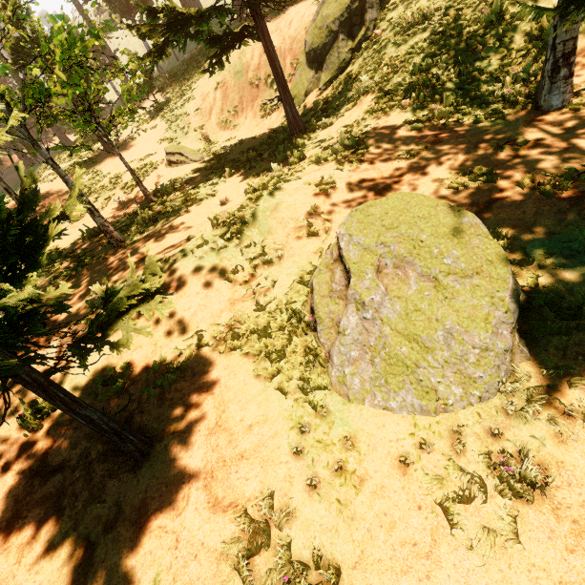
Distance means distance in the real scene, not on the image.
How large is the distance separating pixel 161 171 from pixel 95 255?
268 inches

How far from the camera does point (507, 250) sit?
465 cm

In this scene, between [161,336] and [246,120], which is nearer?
[161,336]

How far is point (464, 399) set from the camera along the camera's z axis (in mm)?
3290

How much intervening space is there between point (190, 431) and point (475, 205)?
615 centimetres

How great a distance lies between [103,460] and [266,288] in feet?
12.0

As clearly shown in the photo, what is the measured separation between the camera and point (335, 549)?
2783 millimetres

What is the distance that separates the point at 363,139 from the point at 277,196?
12.1 feet

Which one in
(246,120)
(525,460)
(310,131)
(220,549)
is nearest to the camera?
(525,460)

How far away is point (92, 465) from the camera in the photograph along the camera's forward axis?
4389 mm

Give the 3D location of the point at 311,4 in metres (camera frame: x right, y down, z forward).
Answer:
(1.00, -15.13, 15.91)

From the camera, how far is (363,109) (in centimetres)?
1066

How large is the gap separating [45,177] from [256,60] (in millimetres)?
18552

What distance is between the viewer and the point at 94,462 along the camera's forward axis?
14.5ft

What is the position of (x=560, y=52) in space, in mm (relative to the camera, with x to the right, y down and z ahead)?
(5818, -5198, 6556)

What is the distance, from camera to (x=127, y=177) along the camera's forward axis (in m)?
15.9

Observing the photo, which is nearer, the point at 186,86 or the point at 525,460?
the point at 525,460

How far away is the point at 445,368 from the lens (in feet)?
11.1

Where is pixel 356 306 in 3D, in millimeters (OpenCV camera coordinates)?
(834, 186, 3982)

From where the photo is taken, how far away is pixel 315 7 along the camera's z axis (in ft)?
51.4

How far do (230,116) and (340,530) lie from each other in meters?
20.6

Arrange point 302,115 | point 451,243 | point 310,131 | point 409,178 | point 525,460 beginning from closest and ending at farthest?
point 525,460 → point 451,243 → point 409,178 → point 310,131 → point 302,115
